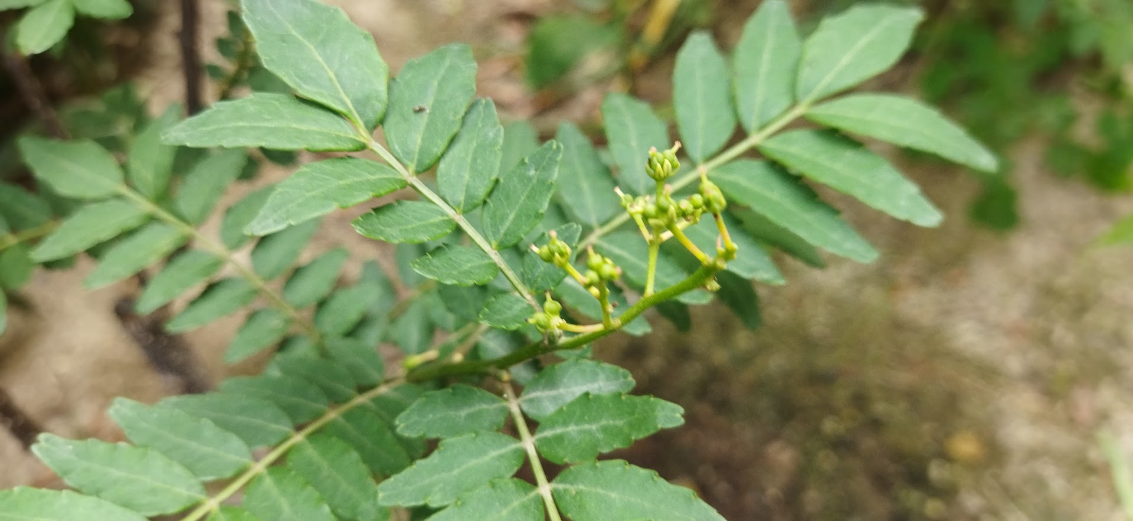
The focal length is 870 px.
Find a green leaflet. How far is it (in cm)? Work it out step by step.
Location: (267, 125)
Opposite edges: (169, 129), (368, 143)
Span in pixels = √((368 − 169)² + (143 − 129)²) = 199 px
Physical span ≈ 3.0 cm
Distance = focal length × physical span ÷ span in pixels = 870 × 3.0 ÷ 199 = 13.1 cm
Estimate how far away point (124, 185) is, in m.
0.180
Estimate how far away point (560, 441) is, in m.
0.140
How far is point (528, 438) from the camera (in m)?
0.144
